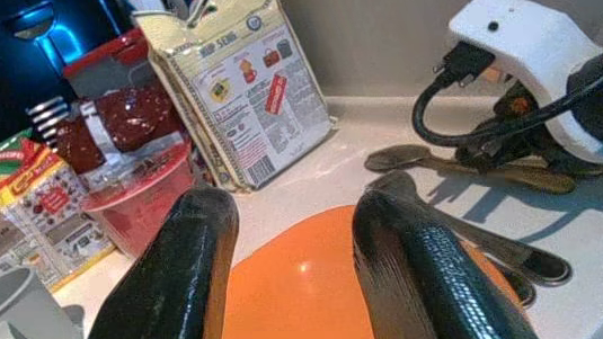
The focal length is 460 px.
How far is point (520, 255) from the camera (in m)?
0.259
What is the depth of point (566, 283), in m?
0.235
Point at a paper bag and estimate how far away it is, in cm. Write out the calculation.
Location: (236, 89)
Edge pixels: (200, 3), (288, 166)
Apparent size = √((288 − 200)² + (166 − 3)²) = 185 px
True size ≈ 21.2 cm
Depth = focal length × true size ÷ apparent size = 460 × 21.2 ÷ 185 = 52.7 cm
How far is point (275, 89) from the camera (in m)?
0.501
